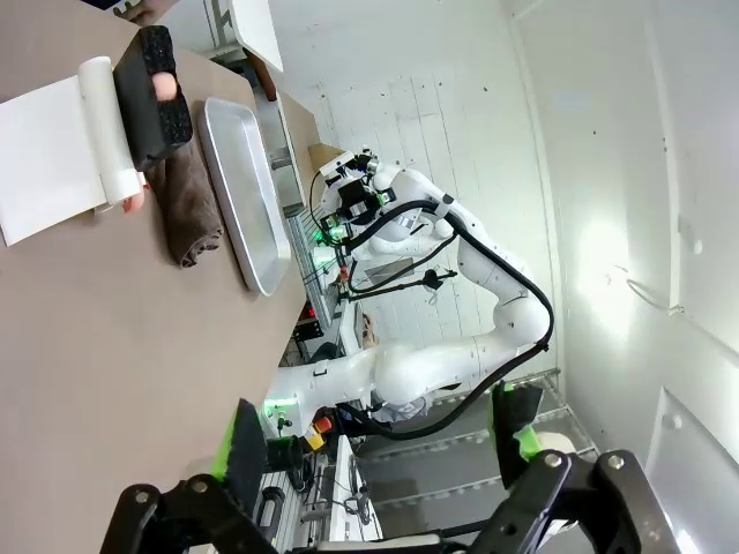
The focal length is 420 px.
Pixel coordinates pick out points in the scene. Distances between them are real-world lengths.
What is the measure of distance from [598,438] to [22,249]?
14.216 feet

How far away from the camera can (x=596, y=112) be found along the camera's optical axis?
2.50 metres

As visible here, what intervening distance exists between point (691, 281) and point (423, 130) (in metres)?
2.80

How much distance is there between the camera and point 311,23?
3.46 metres

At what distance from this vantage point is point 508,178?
393.5cm

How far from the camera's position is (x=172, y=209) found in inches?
17.63

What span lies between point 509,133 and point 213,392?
13.293 ft

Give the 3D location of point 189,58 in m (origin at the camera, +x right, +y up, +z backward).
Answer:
(-0.319, 0.409, -0.580)

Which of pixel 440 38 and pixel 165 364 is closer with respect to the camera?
pixel 165 364

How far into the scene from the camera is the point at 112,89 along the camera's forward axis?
22.6cm

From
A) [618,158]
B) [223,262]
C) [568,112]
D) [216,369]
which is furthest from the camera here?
[568,112]

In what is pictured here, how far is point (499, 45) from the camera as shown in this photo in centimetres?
351.4

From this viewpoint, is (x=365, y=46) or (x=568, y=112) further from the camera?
(x=365, y=46)

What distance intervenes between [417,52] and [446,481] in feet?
13.18

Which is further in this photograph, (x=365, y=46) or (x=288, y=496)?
(x=365, y=46)

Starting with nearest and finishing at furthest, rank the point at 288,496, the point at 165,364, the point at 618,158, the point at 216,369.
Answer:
the point at 165,364
the point at 216,369
the point at 288,496
the point at 618,158

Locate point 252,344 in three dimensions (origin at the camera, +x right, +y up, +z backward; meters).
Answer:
(-0.206, -0.076, -0.663)

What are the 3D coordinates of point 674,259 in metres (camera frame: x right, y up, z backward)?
(1.718, 0.229, -1.984)

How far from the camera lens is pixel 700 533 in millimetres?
1847

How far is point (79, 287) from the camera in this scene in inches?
11.37

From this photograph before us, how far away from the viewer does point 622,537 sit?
73 millimetres

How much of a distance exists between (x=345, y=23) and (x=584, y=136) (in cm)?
248.4

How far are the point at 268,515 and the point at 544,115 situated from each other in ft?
12.66
